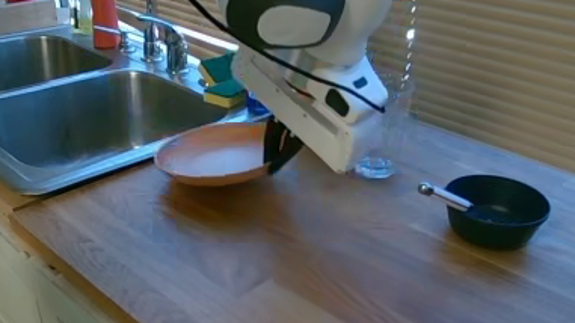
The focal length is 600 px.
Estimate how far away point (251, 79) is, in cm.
71.6
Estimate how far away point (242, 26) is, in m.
0.528
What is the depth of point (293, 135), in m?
0.719
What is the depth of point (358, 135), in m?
0.637
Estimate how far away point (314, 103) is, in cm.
66.3
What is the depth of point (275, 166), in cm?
76.9
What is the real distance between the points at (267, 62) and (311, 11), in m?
0.171
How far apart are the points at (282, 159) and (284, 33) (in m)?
0.234
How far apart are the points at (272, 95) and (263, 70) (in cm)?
3.1
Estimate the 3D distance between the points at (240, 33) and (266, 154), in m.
0.249
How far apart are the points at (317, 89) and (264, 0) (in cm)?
13.9
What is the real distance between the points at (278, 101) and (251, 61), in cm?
5.8
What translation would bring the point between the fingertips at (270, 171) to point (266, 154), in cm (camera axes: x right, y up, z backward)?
-0.6, 1.9, 2.6
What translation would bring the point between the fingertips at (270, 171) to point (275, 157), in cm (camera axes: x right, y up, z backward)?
0.6, 1.4, 3.6
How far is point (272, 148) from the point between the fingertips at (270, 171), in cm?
4.7
